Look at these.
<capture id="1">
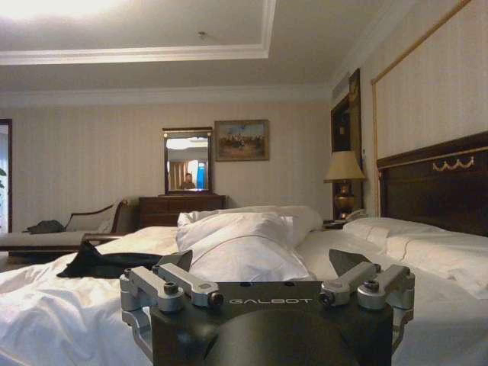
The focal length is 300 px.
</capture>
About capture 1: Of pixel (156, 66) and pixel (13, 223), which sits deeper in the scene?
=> Pixel (13, 223).
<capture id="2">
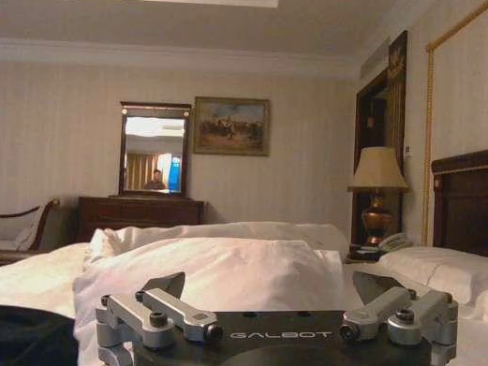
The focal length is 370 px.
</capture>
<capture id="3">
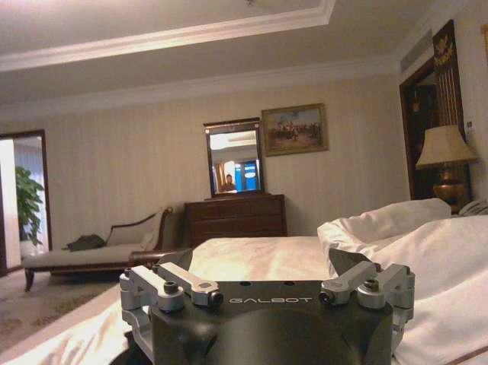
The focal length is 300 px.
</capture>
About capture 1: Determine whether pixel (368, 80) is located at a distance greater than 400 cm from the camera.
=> No.
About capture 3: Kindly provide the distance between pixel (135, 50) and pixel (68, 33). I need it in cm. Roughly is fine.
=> 57 cm.
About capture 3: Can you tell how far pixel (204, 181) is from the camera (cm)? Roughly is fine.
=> 374 cm.
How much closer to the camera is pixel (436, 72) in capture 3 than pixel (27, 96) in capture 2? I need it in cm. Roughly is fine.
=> 103 cm.
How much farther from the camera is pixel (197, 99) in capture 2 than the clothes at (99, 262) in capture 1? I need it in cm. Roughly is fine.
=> 264 cm.
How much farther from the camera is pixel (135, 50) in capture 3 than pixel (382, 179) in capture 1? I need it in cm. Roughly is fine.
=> 42 cm.
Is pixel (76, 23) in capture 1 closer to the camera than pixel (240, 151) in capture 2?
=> Yes.
